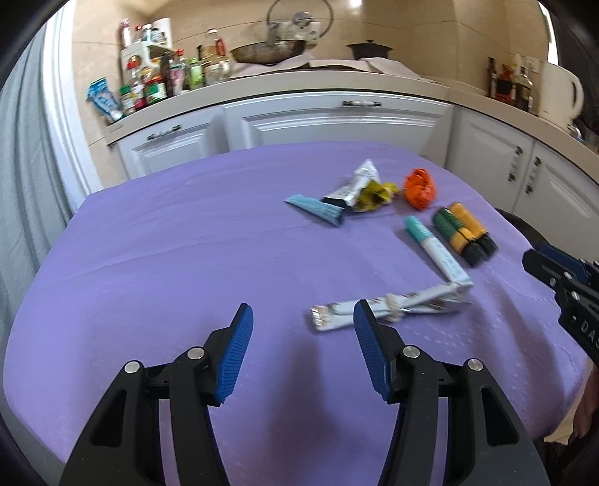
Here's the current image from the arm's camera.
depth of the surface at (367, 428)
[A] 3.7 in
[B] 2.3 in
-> [A] 3.7 in
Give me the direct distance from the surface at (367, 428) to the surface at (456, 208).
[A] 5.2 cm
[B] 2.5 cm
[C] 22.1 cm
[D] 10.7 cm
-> [C] 22.1 cm
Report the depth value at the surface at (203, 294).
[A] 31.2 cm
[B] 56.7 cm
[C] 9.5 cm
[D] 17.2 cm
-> [D] 17.2 cm
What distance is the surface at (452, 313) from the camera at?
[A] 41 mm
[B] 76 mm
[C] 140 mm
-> [C] 140 mm
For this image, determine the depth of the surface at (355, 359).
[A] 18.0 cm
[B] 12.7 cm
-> [B] 12.7 cm
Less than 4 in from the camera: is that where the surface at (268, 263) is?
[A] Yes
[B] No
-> [B] No
